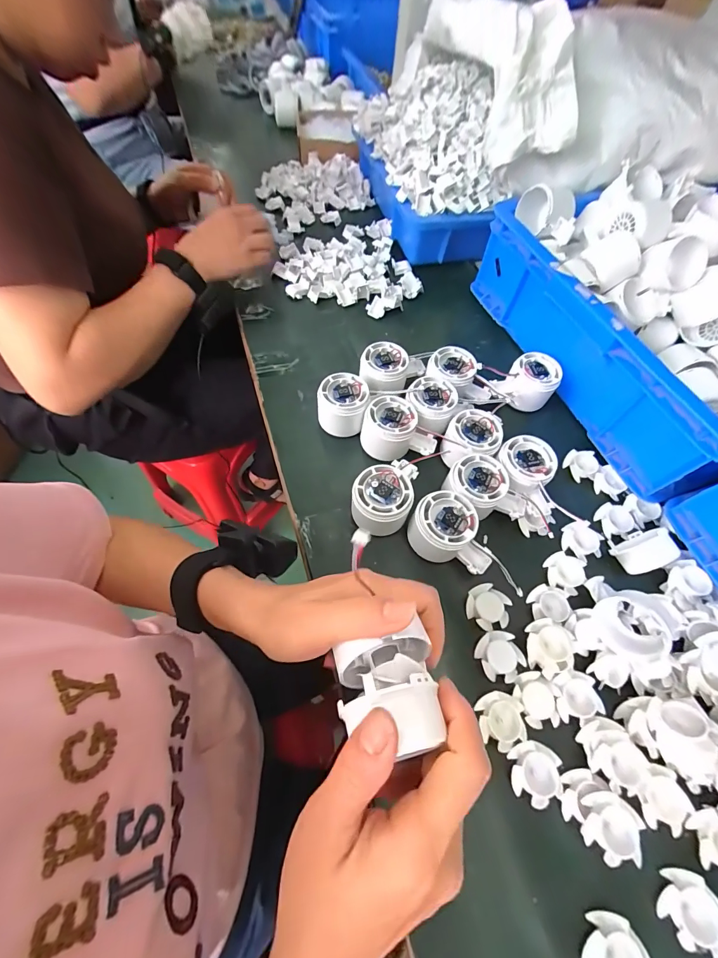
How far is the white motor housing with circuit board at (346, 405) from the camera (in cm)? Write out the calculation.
Edge pixels: (343, 372), (343, 438)
Actual size ≈ 7.7 cm
Size in pixels = 438 - 372 = 66 px
Focal length ≈ 370 px
Distance = focal length * actual size / size in pixels = 370 * 7.7 / 66 = 43.2 cm
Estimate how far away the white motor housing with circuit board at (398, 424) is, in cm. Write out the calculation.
Edge pixels: (359, 440), (436, 440)
Actual size ≈ 8.6 cm
Size in pixels = 436 - 359 = 77 px
Distance = focal length * actual size / size in pixels = 370 * 8.6 / 77 = 41.3 cm
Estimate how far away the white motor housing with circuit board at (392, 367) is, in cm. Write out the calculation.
Edge pixels: (359, 367), (425, 367)
Actual size ≈ 8.3 cm
Size in pixels = 425 - 359 = 66 px
Distance = focal length * actual size / size in pixels = 370 * 8.3 / 66 = 46.5 cm
